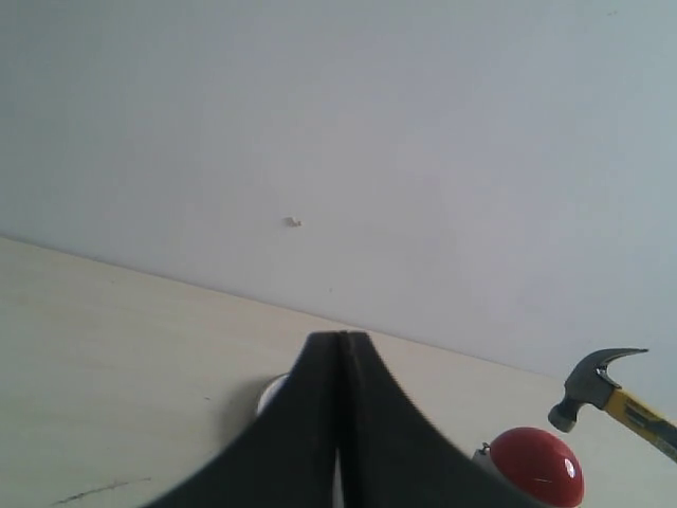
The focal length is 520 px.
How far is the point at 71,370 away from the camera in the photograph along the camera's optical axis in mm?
451

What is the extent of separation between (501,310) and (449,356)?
0.106 metres

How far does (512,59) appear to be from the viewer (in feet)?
2.130

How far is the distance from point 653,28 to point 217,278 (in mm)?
646

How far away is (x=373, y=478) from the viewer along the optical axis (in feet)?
0.209

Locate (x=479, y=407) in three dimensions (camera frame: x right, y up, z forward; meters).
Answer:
(0.184, -0.228, 0.674)

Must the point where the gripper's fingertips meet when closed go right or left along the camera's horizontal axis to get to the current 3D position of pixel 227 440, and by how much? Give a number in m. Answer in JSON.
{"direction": "left", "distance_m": 0.094}

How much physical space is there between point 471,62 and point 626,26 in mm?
206

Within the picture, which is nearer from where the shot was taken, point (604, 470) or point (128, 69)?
point (128, 69)

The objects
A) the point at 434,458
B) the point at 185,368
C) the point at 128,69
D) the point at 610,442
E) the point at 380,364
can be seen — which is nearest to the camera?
the point at 434,458

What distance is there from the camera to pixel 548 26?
2.108 ft

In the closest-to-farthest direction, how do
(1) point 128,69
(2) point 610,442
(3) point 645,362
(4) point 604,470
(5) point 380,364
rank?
(5) point 380,364 < (1) point 128,69 < (4) point 604,470 < (2) point 610,442 < (3) point 645,362

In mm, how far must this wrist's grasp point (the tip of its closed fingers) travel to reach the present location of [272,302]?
606

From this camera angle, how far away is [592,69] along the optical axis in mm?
672

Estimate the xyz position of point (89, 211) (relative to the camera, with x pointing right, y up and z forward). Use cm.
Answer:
(-29.7, 2.3, 63.0)

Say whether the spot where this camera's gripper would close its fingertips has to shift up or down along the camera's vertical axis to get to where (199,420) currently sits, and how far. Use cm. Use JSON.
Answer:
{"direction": "down", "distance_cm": 13.2}

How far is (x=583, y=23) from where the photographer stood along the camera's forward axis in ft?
2.128

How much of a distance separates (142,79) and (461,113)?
1.259ft

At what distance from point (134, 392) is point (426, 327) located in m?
0.448

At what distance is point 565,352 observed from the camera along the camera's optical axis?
842 mm

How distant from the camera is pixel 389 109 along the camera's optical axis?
0.644 m

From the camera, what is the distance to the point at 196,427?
44.5 centimetres

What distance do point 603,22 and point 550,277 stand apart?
35.3cm

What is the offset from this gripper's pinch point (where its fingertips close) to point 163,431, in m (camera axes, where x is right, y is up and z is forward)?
(-0.142, -0.131, 0.307)

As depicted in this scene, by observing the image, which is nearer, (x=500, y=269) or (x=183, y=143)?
(x=183, y=143)

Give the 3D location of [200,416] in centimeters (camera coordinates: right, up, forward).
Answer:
(-11.9, -16.3, 45.9)

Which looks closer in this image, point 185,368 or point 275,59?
point 185,368
